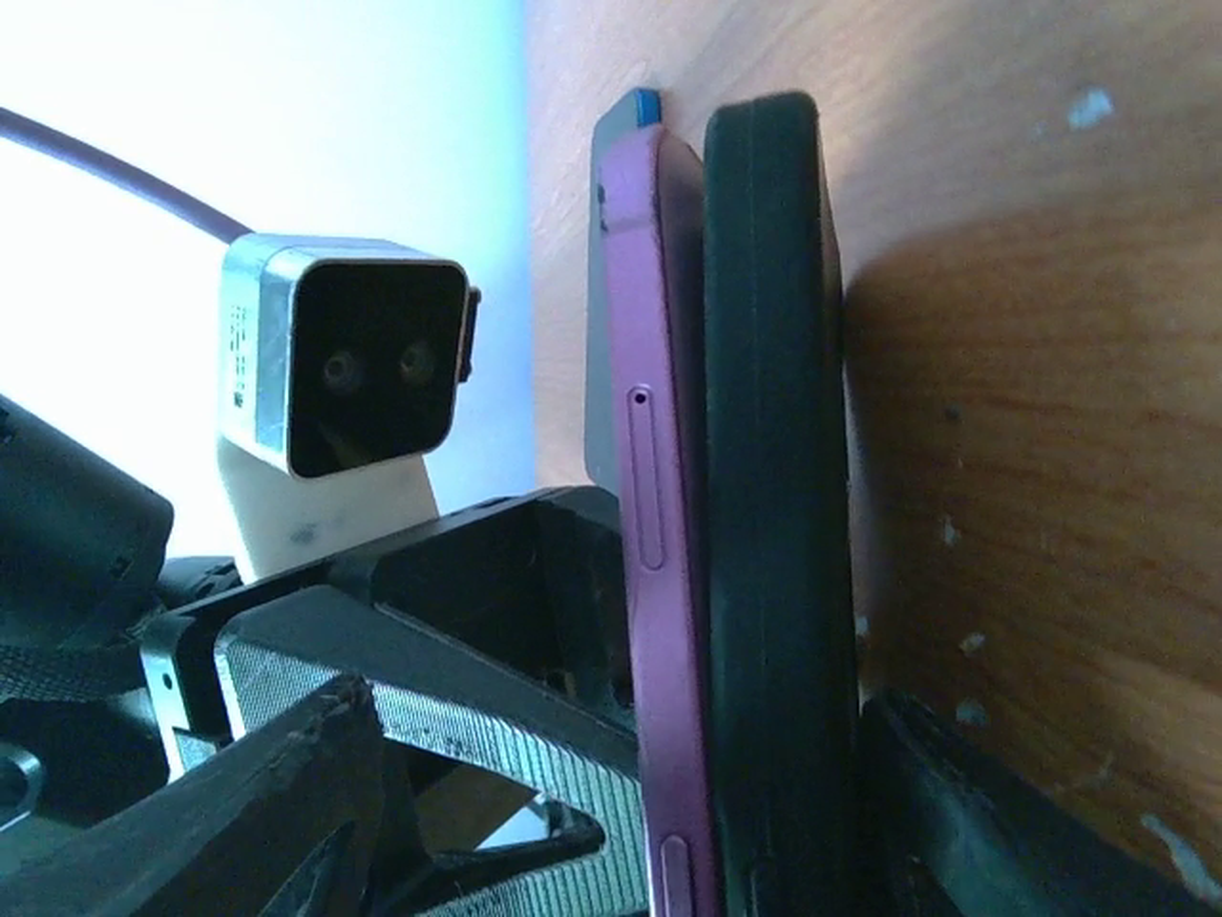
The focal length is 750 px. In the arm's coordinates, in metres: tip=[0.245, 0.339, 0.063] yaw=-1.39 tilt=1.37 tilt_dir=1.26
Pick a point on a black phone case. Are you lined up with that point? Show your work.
Black phone case: pixel (783, 667)
Going straight down, the gripper lands at: (991, 677)
Gap right in the image ~ 0.022 m, ignoring height (the point only appears left of the landing spot because of the viewpoint)
Gap up in the image ~ 0.011 m
Image right, in the arm's axes = (cos(yaw), sin(yaw)) = (cos(-1.39), sin(-1.39)) = (0.180, -0.984)
Image up, in the arm's axes = (-sin(yaw), cos(yaw)) = (0.984, 0.180)
Move = gap right * image right + gap up * image up = 0.022 * (0.180, -0.984) + 0.011 * (0.984, 0.180) = (0.015, -0.020) m
Goal = tip + move = (0.245, 0.339) + (0.015, -0.020) = (0.260, 0.319) m
Length of the move = sqrt(0.015**2 + (-0.020)**2) = 0.025 m
Lined up (within 0.02 m)? 0.025 >= 0.02, so no
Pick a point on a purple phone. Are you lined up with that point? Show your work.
Purple phone: pixel (652, 176)
Going straight down, the gripper lands at: (991, 677)
Gap right in the image ~ 0.011 m, ignoring height (the point only appears left of the landing spot because of the viewpoint)
Gap up in the image ~ 0.064 m
Image right, in the arm's axes = (cos(yaw), sin(yaw)) = (cos(-1.39), sin(-1.39)) = (0.180, -0.984)
Image up, in the arm's axes = (-sin(yaw), cos(yaw)) = (0.984, 0.180)
Move = gap right * image right + gap up * image up = 0.011 * (0.180, -0.984) + 0.064 * (0.984, 0.180) = (0.065, 0.001) m
Goal = tip + move = (0.245, 0.339) + (0.065, 0.001) = (0.310, 0.340) m
Length of the move = sqrt(0.065**2 + 0.001**2) = 0.065 m
Lined up (within 0.02 m)? 0.065 >= 0.02, so no
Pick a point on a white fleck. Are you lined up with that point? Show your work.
White fleck: pixel (1093, 106)
Going straight down, the gripper lands at: (991, 677)
Gap right in the image ~ 0.020 m
Gap up in the image ~ 0.073 m
Image right, in the arm's axes = (cos(yaw), sin(yaw)) = (cos(-1.39), sin(-1.39)) = (0.180, -0.984)
Image up, in the arm's axes = (-sin(yaw), cos(yaw)) = (0.984, 0.180)
Move = gap right * image right + gap up * image up = 0.020 * (0.180, -0.984) + 0.073 * (0.984, 0.180) = (0.075, -0.007) m
Goal = tip + move = (0.245, 0.339) + (0.075, -0.007) = (0.320, 0.332) m
Length of the move = sqrt(0.075**2 + (-0.007)**2) = 0.075 m
Lined up (within 0.02 m)? 0.075 >= 0.02, so no
